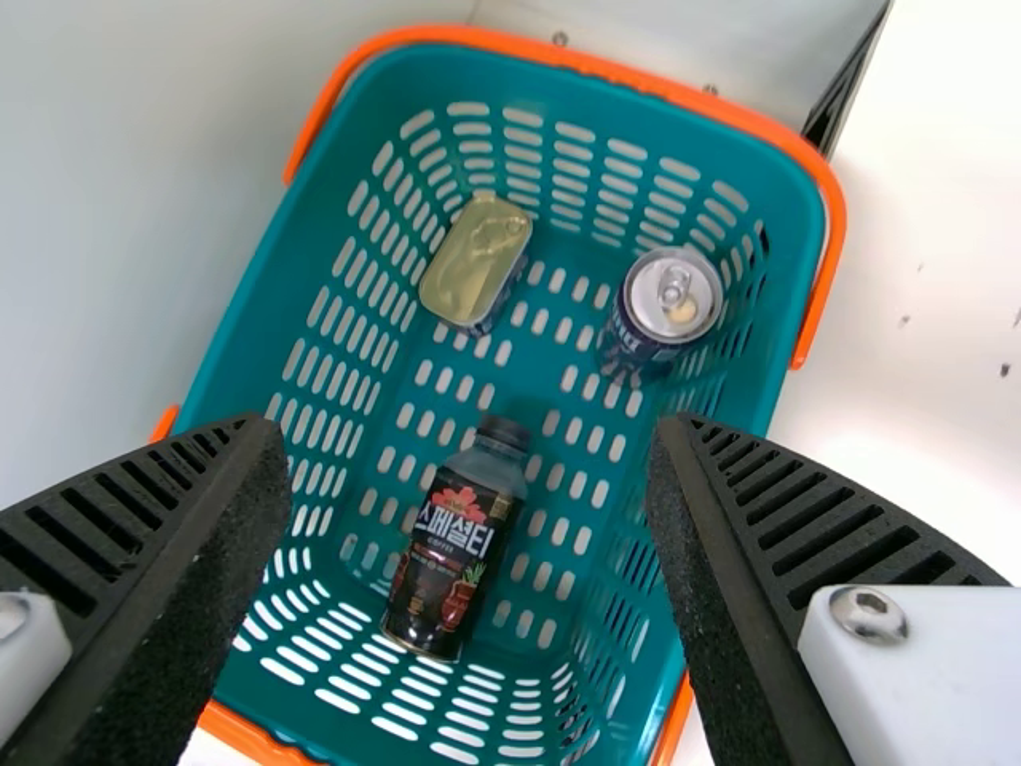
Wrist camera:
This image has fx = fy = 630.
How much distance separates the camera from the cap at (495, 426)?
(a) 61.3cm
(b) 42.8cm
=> (b) 42.8cm
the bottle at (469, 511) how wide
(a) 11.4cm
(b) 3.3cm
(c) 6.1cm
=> (c) 6.1cm
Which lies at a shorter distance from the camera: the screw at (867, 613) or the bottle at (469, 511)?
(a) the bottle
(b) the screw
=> (b) the screw
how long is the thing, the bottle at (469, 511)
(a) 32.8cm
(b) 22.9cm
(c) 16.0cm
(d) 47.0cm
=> (c) 16.0cm
